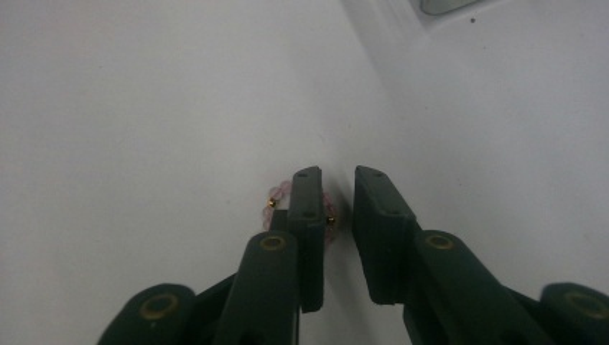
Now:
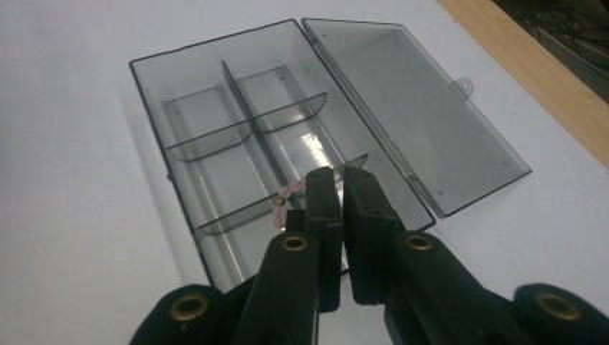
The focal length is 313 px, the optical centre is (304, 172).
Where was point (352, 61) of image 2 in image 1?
out of view
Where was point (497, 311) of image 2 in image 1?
on the gripper
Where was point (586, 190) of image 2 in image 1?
out of view
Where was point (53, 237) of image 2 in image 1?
out of view
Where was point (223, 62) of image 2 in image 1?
out of view
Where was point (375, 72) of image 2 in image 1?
out of view
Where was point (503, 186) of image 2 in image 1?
out of view
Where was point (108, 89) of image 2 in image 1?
out of view
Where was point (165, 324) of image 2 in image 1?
on the gripper
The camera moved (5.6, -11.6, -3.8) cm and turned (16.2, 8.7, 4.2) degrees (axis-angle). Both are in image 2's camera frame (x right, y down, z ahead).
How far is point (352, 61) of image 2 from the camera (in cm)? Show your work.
In image 1: out of view, so can't triangulate
Depth ≈ 28.7 cm
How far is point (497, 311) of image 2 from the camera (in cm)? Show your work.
In image 1: it moves with the camera, so can't triangulate
Depth ≈ 5.0 cm
